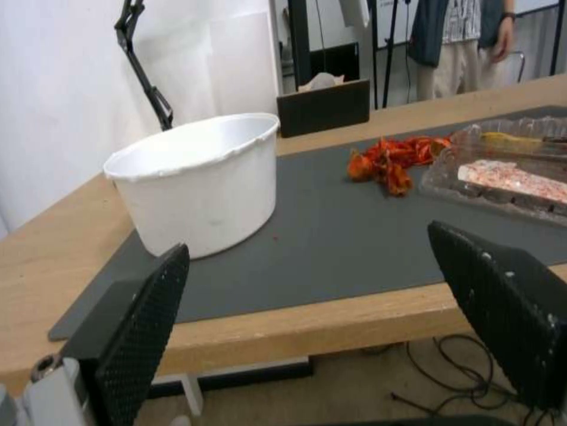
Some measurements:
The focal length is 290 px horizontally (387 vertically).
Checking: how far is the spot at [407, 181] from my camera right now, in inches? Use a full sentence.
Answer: The depth of the spot at [407, 181] is 14.9 in.
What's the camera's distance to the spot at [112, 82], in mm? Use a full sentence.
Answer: The depth of the spot at [112, 82] is 801 mm.
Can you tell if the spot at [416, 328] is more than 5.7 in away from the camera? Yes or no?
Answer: Yes.
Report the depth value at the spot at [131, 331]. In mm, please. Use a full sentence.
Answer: The camera is separated from the spot at [131, 331] by 78 mm.
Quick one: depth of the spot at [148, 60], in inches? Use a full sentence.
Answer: The spot at [148, 60] appears at a camera distance of 31.1 in.
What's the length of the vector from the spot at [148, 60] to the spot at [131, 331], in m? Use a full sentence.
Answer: A string stretched from the spot at [148, 60] to the spot at [131, 331] would measure 0.855 m.
